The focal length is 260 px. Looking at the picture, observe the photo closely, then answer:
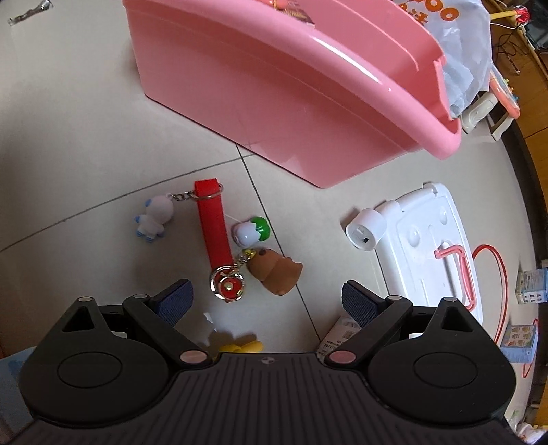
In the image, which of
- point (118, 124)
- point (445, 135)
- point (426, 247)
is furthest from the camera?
point (426, 247)

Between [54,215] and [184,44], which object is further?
[54,215]

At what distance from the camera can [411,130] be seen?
0.117 meters

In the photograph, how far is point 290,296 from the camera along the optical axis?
0.231 meters

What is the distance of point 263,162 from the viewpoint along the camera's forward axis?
0.829 feet

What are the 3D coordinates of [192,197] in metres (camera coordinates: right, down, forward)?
(-0.066, -0.022, 0.218)

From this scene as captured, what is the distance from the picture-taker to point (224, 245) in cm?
21.8

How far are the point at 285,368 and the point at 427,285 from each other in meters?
0.297

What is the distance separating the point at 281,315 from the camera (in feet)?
0.737

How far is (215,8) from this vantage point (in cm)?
9.1

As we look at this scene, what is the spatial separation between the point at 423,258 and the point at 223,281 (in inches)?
9.61

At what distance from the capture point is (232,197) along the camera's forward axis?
0.235m

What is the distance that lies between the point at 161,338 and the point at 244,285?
0.150 m

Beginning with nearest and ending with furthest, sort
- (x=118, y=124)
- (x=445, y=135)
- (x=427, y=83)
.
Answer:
(x=445, y=135)
(x=427, y=83)
(x=118, y=124)

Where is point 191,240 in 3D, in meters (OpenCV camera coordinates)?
(-0.066, 0.016, 0.214)

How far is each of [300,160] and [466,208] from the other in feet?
1.251

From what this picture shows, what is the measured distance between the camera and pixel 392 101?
0.354 feet

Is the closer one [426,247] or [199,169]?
[199,169]

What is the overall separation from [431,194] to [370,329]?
32.1 cm

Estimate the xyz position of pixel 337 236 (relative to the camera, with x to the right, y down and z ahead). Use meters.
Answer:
(0.074, 0.015, 0.262)

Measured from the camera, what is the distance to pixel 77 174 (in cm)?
19.0

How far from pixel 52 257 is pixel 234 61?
0.221 meters
